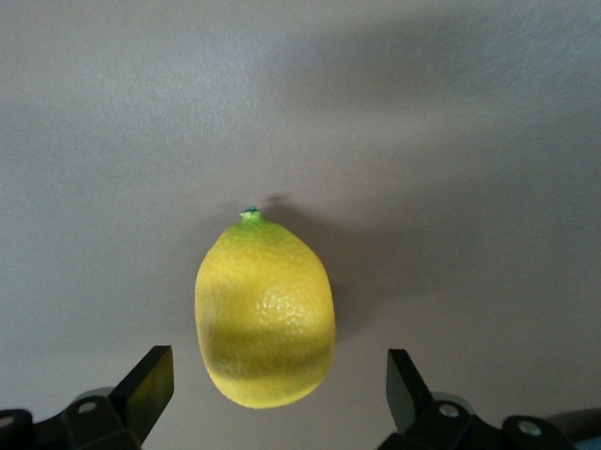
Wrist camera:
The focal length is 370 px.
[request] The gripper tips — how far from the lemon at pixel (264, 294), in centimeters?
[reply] About 5cm from the lemon at pixel (264, 294).
